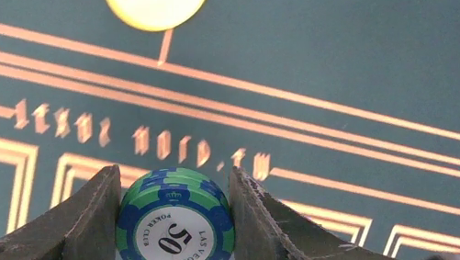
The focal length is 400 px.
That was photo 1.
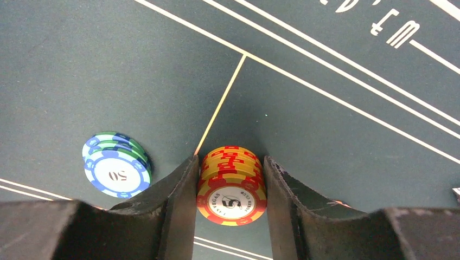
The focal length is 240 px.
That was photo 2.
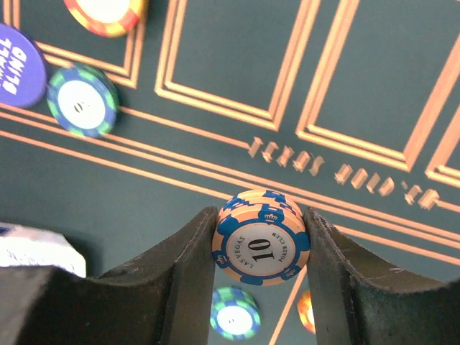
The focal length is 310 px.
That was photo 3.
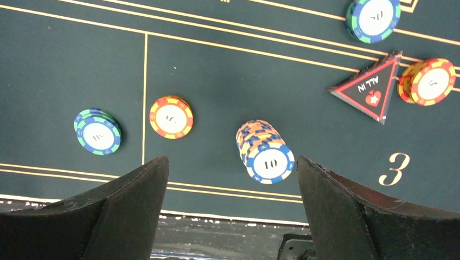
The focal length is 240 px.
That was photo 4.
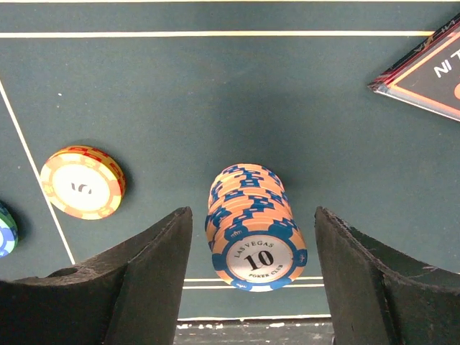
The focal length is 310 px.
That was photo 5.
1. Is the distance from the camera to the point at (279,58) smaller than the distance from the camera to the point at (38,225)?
yes
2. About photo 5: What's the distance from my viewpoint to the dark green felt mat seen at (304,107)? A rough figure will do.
6 inches, roughly.
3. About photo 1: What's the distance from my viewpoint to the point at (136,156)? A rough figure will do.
8 inches from the camera.
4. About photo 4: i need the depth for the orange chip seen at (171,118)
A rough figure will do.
9 inches or so.
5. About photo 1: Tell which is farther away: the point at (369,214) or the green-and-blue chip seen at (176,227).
The point at (369,214), I'd say.
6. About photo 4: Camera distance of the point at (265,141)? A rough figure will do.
Estimated at 8 inches.
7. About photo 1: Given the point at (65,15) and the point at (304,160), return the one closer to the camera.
The point at (65,15), it seems.
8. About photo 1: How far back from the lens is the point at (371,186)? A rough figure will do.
Looks like 9 inches.
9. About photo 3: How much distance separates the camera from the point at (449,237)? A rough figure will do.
It's roughly 8 inches from the lens.
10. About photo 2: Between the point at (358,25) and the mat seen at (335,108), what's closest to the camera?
The point at (358,25) is closest.
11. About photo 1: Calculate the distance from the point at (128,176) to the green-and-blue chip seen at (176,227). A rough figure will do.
My estimate is 3 inches.
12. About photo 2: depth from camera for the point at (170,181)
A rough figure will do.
Roughly 4 inches from the viewpoint.
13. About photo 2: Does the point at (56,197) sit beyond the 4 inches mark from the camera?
yes
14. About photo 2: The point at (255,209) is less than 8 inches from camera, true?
yes
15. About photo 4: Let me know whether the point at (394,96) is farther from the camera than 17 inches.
no
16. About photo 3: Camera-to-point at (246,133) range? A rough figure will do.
Looks like 8 inches.
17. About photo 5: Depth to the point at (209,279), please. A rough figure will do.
It's roughly 8 inches from the lens.
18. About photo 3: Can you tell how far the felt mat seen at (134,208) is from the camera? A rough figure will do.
It's about 9 inches away.
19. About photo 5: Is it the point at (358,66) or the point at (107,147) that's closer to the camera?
The point at (358,66) is in front.
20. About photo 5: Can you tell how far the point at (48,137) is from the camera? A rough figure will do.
About 6 inches.
